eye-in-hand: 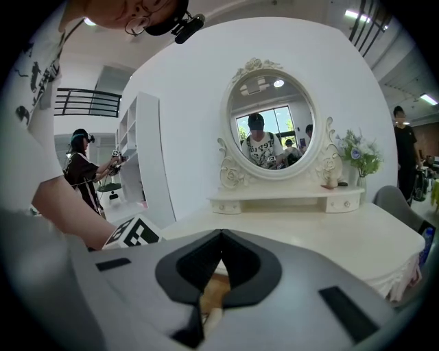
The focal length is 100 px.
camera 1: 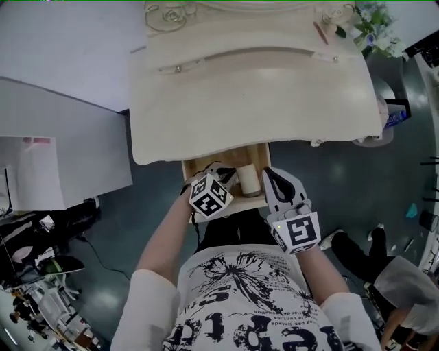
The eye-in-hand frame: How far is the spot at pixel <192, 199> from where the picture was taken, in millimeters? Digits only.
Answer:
821
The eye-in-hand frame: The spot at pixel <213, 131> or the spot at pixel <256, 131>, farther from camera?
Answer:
spot at pixel <213, 131>
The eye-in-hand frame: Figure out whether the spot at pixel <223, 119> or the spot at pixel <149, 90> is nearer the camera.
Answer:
spot at pixel <223, 119>
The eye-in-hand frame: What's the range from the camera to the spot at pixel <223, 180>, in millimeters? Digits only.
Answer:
621
